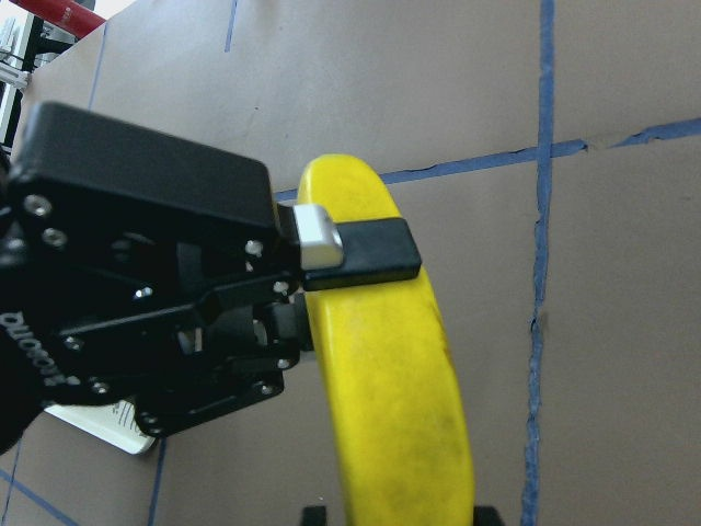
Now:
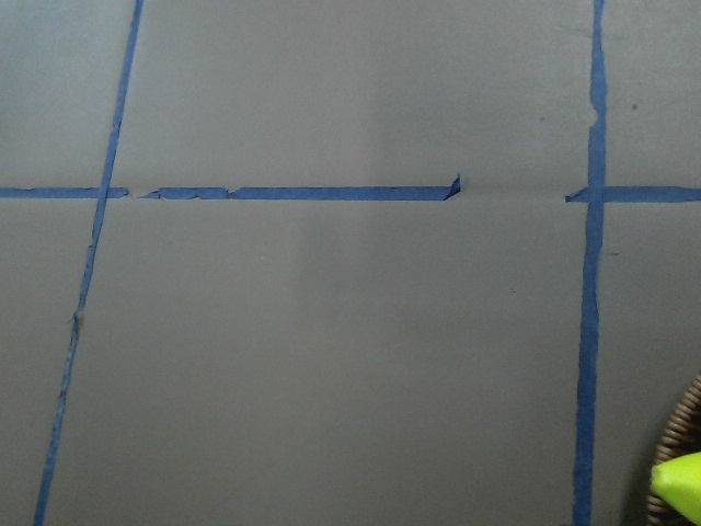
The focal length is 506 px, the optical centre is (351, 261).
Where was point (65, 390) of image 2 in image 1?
[534, 414]
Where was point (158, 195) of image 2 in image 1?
[644, 138]
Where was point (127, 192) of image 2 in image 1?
[585, 144]
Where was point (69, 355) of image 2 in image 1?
[533, 365]
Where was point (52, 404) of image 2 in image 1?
[517, 431]
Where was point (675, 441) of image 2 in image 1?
out of view
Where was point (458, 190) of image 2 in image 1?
out of view
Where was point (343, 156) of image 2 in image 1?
out of view
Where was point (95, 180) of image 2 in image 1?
[527, 139]
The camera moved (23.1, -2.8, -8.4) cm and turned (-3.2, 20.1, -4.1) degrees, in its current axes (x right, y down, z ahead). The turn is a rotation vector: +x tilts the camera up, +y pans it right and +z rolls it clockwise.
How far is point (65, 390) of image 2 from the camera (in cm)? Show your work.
Match in image 1: (534, 414)
Lens distortion: small
Corrected for the turn = (534, 414) rotated by (3.2, -20.1, 4.1) degrees = (338, 381)
Disparity in x = 338 - 65 = 273 px
Pixels from centre = 338 - 351 = -13 px
Depth = (focal length * move right - pixels from centre * move ahead) / disparity = (506 * 23.1 - (-13) * (-8.4)) / 273 = (11688.6 - 109.2) / 273 = 11579.4 / 273 = 42.4 cm
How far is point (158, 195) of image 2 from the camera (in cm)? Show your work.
Match in image 1: (644, 138)
Lens distortion: small
Corrected for the turn = (644, 138) rotated by (3.2, -20.1, 4.1) degrees = (450, 138)
Disparity in x = 450 - 158 = 292 px
Pixels from centre = 450 - 351 = 99 px
Depth = (focal length * move right - pixels from centre * move ahead) / disparity = (506 * 23.1 - 99 * (-8.4)) / 292 = (11688.6 - (-831.6)) / 292 = 12520.2 / 292 = 42.9 cm
